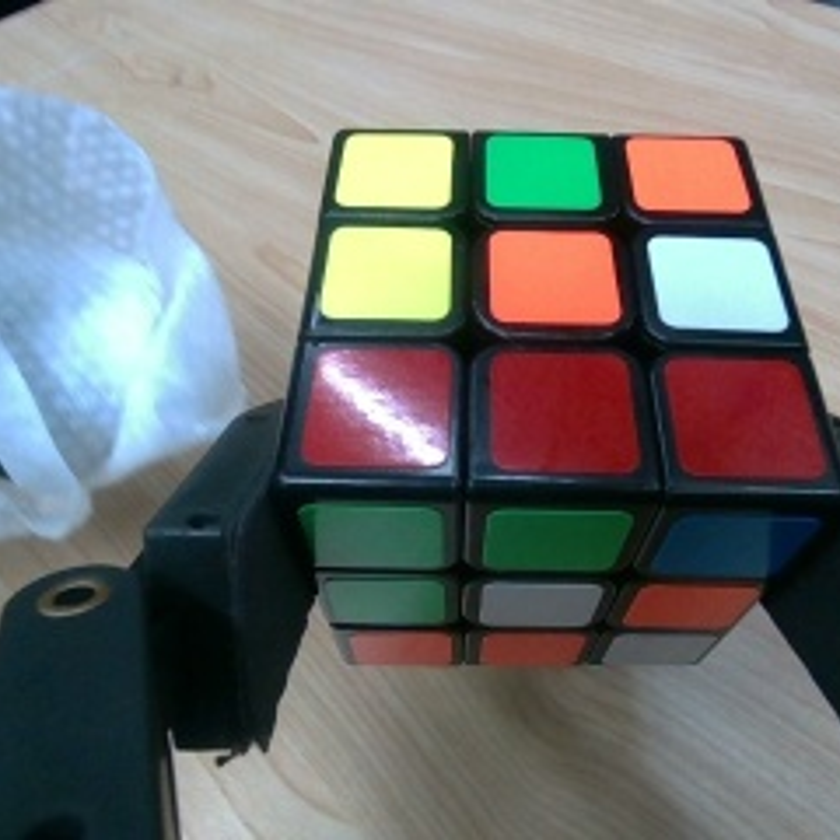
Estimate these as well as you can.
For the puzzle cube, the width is 0.050 meters.
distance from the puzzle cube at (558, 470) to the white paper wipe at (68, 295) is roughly 0.104 meters
